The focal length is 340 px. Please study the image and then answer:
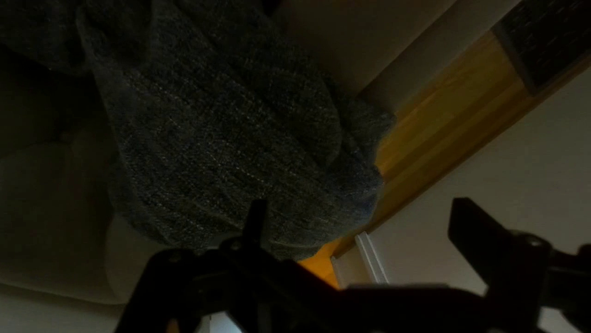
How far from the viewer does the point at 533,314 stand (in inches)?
2.96

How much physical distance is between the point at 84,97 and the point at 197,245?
1.044 feet

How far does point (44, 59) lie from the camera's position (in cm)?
42.1

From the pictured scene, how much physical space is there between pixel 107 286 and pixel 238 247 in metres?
0.468

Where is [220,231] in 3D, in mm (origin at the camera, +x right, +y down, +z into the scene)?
(-78, 64, 346)

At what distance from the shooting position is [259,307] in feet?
0.320

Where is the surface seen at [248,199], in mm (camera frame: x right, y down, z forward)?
(-47, 30, 323)

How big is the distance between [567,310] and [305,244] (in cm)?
28.5

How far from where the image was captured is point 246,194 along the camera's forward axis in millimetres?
321

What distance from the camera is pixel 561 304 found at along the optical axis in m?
0.115

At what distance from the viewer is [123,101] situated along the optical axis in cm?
31.0

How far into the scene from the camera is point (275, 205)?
335 millimetres

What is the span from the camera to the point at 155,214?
1.078 feet

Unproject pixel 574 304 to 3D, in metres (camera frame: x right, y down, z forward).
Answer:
(0.092, 0.045, 0.113)

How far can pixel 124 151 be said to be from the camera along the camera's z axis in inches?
12.83
